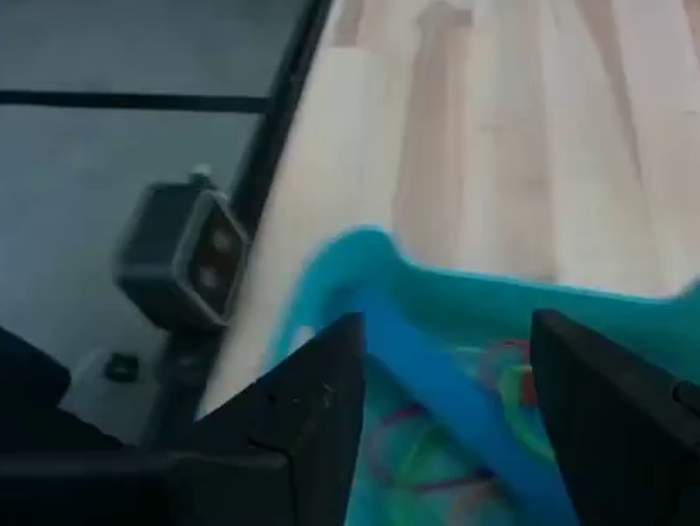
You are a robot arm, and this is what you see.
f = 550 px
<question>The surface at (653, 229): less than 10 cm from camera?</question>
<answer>No.</answer>
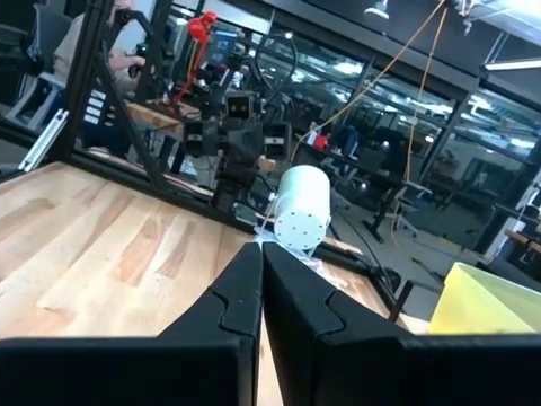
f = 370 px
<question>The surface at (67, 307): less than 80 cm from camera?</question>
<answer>Yes.</answer>
